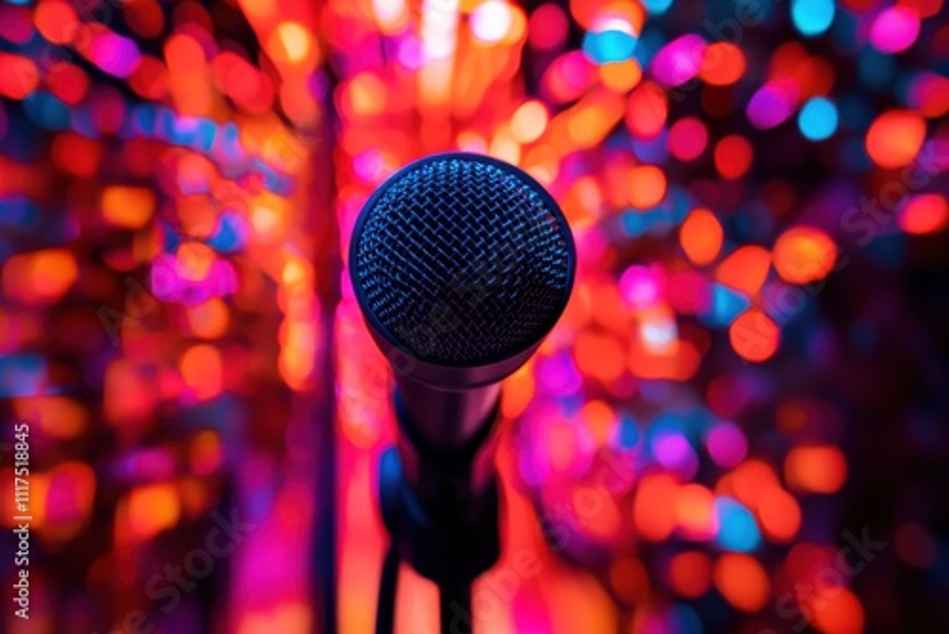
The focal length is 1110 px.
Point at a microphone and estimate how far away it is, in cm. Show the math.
Position in the image: (460, 285)
Endpoints: (441, 445), (471, 156)
Apparent size = sqrt((471 - 441)^2 + (445 - 156)^2) = 291 px
Real size ≈ 6.6 cm
Depth = focal length * real size / apparent size = 1110 * 6.6 / 291 = 25.2 cm
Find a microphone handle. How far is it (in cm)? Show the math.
Position in the image: (448, 445)
Endpoints: (439, 390), (460, 519)
Apparent size = sqrt((460 - 439)^2 + (519 - 390)^2) = 131 px
Real size ≈ 3.6 cm
Depth = focal length * real size / apparent size = 1110 * 3.6 / 131 = 30.5 cm
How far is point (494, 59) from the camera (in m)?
0.440
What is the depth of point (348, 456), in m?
0.362
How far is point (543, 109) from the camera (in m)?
0.432
